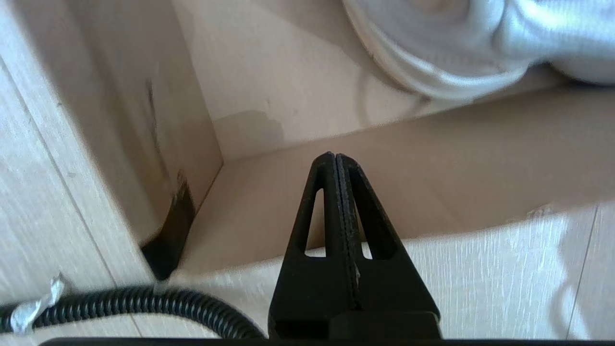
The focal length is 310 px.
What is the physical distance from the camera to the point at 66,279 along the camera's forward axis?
0.866ft

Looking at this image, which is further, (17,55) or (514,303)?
(514,303)

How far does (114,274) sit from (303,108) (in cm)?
21.6

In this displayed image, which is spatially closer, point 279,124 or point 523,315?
point 279,124

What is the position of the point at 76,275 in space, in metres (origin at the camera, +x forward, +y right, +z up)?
(0.264, -0.197, -0.084)

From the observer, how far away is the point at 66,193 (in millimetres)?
242

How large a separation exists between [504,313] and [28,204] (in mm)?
459

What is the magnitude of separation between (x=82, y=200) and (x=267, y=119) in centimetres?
16.1

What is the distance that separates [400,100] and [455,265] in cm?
18.7

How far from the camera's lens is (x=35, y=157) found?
9.07 inches

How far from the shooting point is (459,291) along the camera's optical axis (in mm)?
320

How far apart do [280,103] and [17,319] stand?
0.288 metres

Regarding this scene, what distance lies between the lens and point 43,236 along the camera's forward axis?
0.249 meters

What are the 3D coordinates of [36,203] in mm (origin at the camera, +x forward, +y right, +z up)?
(241, -210, -20)

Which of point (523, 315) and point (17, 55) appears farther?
point (523, 315)

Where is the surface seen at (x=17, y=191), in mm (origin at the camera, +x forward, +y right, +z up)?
(236, -221, -10)

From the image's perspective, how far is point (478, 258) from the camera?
12.39 inches

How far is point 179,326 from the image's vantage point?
294 millimetres

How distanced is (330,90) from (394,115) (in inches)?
1.99

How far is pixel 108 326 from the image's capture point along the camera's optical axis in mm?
284

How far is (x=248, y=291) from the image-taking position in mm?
287
